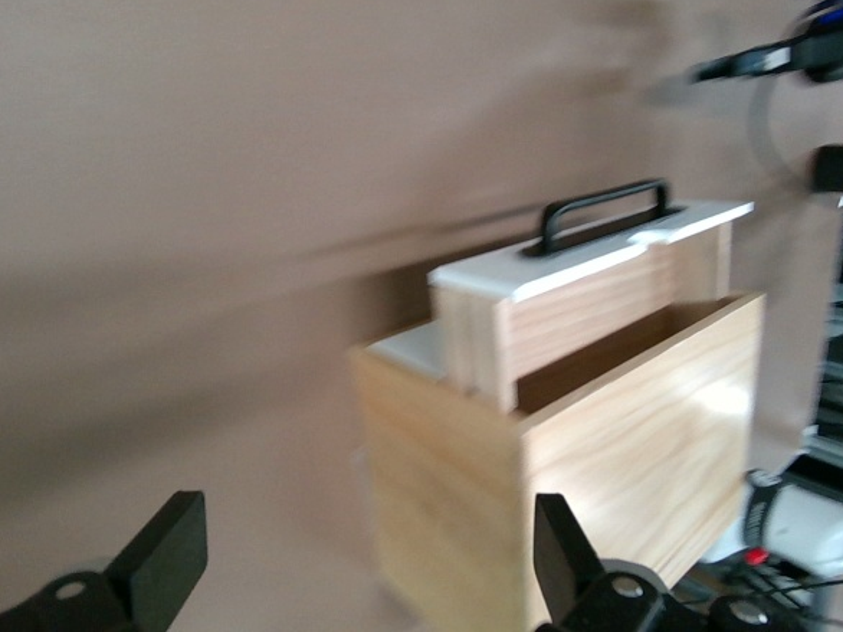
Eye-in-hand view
Could you tell me how far to the left or right the handle is from the fingers (cm)?
Answer:
right by 11.6
Depth reading at the handle (cm)?
Answer:
40.4
In its own camera frame, must the tool tip rise or drop to point straight at the handle?
Answer:
up
